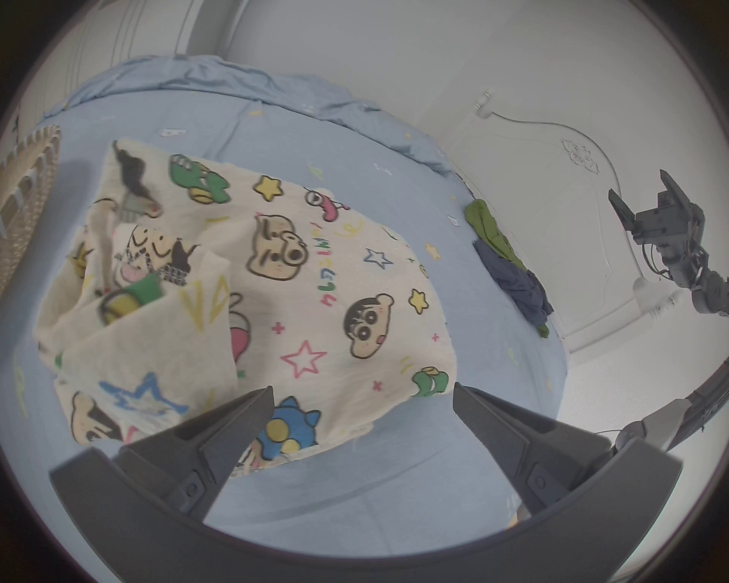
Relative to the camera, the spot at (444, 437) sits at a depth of 0.15 m.
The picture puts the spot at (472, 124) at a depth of 0.88 m.
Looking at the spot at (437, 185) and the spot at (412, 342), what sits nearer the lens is the spot at (412, 342).
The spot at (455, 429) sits 0.16 m from the camera.
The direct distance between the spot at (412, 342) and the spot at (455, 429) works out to 0.11 m.
